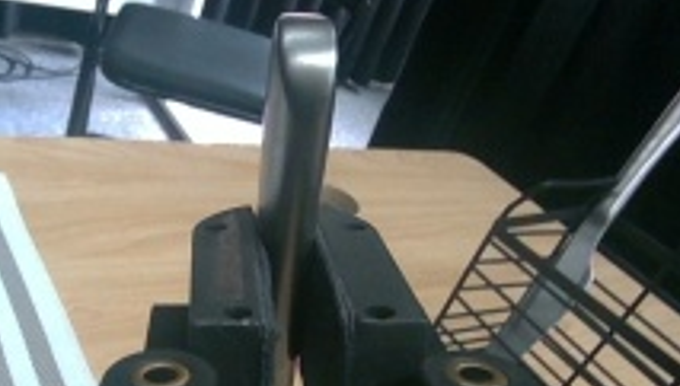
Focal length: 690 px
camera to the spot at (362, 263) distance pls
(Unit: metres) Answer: 0.090
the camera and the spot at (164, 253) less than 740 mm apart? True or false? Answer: True
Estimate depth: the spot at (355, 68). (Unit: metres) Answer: 2.626
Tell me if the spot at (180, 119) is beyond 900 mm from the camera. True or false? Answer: True
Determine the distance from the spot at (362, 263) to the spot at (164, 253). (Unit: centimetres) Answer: 34.8
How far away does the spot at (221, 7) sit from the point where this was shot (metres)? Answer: 2.181
